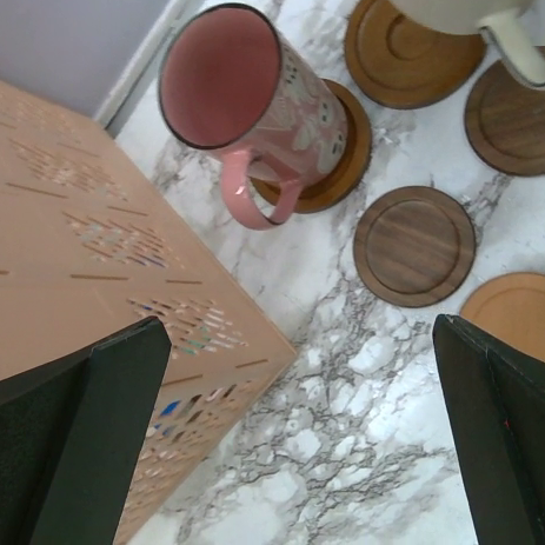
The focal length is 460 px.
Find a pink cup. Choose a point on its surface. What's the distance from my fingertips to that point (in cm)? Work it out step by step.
Where the fingertips would meet: pixel (299, 326), depth ≈ 14.9 cm
Pink cup: pixel (240, 97), depth ≈ 31.2 cm
Forward = object depth − fingertip depth = 31.2 − 14.9 = 16.3 cm
Right of the fingertips ≈ -4.8 cm
Down from the fingertips ≈ -13.5 cm
Total distance = √(forward² + right² + down²) = √(16.3² + (-4.8)² + (-13.5)²) = 21.7 cm
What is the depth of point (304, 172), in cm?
32.9
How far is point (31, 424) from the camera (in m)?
0.079
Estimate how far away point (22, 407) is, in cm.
7.7
